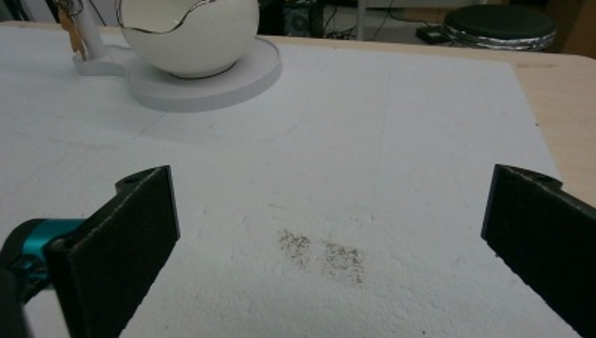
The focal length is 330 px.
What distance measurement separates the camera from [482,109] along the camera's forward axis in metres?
0.29

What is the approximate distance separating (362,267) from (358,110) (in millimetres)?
158

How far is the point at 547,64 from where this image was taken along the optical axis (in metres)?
0.39

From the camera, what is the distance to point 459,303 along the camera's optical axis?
16.1cm

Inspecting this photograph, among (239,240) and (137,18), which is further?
(137,18)

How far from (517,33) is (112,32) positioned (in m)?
1.01

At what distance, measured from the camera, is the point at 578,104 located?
323 mm

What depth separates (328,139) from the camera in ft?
0.87

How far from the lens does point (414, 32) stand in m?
2.14

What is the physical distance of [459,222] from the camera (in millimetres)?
197

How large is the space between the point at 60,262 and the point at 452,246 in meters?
0.19

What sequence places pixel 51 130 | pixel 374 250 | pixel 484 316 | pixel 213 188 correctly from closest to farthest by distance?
1. pixel 484 316
2. pixel 374 250
3. pixel 213 188
4. pixel 51 130

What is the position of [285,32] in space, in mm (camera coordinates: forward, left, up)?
(1715, 67, 732)

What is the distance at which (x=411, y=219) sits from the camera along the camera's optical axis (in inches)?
7.90

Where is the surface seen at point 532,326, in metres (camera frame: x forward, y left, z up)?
(0.152, -0.109, -0.074)

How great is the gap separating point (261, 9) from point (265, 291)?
5.250 ft

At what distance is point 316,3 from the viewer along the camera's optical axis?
167.6 centimetres

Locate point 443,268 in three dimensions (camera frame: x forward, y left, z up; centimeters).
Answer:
(17.5, -7.8, -5.4)

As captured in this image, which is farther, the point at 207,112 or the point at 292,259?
the point at 207,112

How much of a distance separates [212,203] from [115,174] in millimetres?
86

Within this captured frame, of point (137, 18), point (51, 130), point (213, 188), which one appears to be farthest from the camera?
point (137, 18)

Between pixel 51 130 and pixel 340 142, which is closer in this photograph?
pixel 340 142

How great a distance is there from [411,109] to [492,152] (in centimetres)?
7.7
